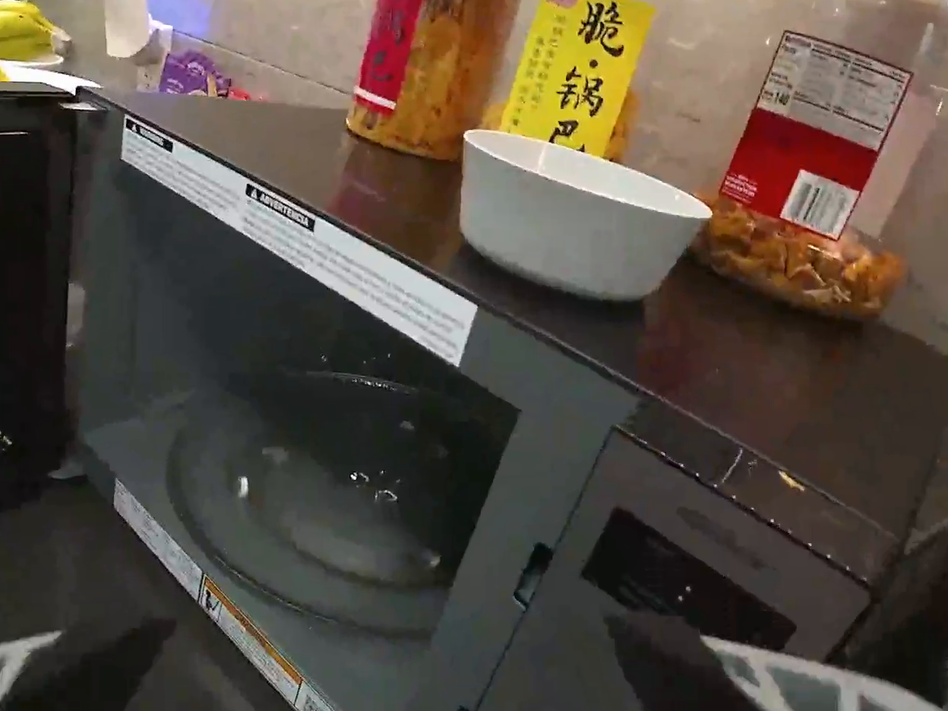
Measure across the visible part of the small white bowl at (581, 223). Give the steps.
Real span: about 9.8 cm
Edges: (462, 185), (679, 256)
Span in pixels = sqrt((679 - 462)^2 + (256 - 185)^2) = 228 px
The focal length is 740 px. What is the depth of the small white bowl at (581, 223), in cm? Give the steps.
Depth = focal length * real span / span in pixels = 740 * 9.8 / 228 = 31.8 cm
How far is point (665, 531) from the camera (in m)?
0.218
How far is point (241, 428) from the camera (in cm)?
62.2
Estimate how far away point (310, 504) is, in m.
0.561
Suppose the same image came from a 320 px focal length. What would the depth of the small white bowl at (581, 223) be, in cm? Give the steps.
Depth = focal length * real span / span in pixels = 320 * 9.8 / 228 = 13.8 cm
